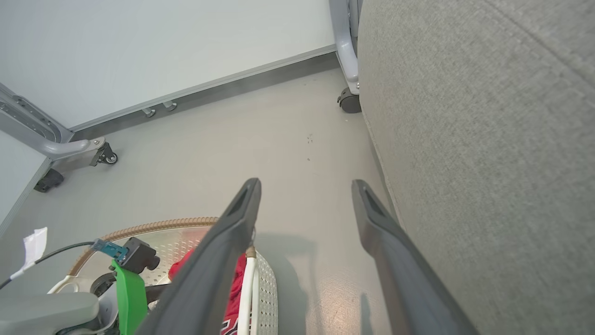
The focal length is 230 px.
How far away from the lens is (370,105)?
0.305 metres

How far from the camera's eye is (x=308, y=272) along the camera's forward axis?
0.374 m

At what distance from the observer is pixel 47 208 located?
67.4 centimetres

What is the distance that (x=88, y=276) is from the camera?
1.063 feet

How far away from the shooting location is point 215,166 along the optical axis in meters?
0.571

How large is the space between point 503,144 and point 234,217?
4.97 inches

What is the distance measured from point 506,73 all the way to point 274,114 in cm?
55.0

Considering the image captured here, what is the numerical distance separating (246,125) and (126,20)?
0.366 meters

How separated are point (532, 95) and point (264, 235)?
0.409m

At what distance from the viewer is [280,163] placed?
52.1 centimetres

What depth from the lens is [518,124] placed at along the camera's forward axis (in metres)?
0.099

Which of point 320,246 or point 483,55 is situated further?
point 320,246

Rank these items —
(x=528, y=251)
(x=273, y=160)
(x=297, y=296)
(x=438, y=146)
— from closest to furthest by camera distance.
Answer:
(x=528, y=251)
(x=438, y=146)
(x=297, y=296)
(x=273, y=160)

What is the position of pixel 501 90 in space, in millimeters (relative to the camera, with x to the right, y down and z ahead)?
(100, -37, 107)

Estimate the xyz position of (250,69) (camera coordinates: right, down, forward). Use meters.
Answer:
(-0.132, -0.273, 0.641)

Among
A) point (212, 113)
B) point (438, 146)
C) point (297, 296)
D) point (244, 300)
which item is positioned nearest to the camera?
point (438, 146)

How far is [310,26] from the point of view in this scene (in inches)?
22.22

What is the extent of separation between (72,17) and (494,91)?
31.29 inches

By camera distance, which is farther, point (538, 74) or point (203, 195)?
point (203, 195)

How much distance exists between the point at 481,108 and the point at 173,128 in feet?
2.564

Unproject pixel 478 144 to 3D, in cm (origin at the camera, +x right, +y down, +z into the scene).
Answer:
(9.5, -1.1, 11.7)

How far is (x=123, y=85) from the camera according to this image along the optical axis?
64.9cm
